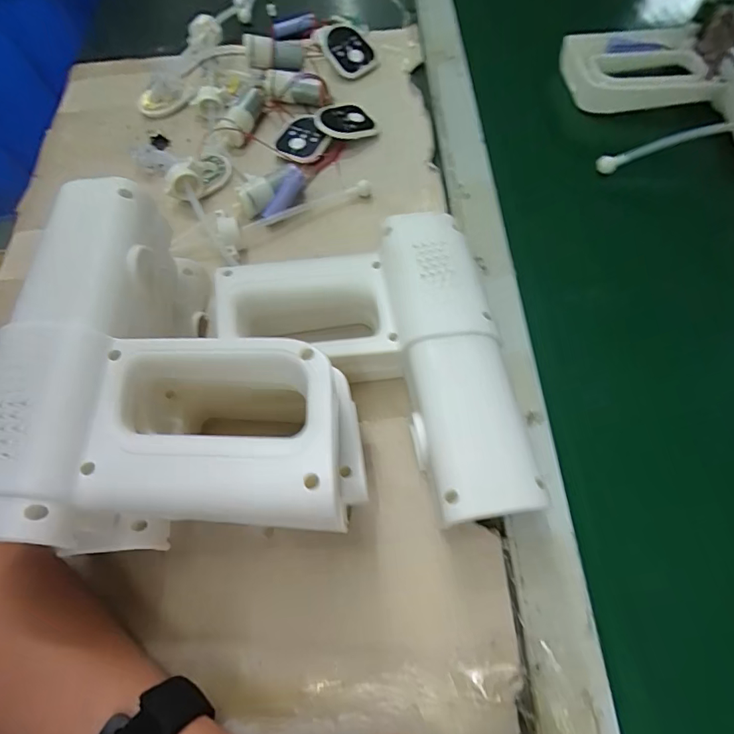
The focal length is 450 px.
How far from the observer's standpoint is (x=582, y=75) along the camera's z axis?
0.423 m

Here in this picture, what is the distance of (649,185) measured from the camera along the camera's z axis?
1.296 feet

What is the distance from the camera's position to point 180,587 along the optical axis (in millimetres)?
273

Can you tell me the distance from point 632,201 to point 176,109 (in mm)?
449

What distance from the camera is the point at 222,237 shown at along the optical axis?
0.372 meters

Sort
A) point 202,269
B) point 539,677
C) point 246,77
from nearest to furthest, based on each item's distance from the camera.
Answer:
1. point 539,677
2. point 202,269
3. point 246,77

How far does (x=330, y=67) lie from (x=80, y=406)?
0.422m

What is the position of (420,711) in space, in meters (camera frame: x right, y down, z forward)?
(0.029, 0.184, 0.239)

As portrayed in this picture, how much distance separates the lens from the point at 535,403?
0.306 m

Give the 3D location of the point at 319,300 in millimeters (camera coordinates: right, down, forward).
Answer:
(-33, -47, 315)

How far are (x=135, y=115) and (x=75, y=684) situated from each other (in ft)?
1.549

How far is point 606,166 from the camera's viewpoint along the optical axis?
0.389 meters

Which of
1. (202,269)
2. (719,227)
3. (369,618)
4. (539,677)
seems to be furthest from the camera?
(719,227)

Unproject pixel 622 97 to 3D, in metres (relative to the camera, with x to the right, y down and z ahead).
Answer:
(0.240, -0.253, 0.420)

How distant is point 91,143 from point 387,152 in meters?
0.307

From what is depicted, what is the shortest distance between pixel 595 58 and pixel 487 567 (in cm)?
46.5

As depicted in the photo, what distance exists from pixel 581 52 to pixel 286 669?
1.840 feet

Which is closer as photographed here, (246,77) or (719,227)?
(719,227)

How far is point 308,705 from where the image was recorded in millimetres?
245

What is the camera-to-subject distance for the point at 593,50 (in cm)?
42.9

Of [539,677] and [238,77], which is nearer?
[539,677]

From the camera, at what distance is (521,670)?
243mm

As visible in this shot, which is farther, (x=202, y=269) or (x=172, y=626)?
(x=202, y=269)
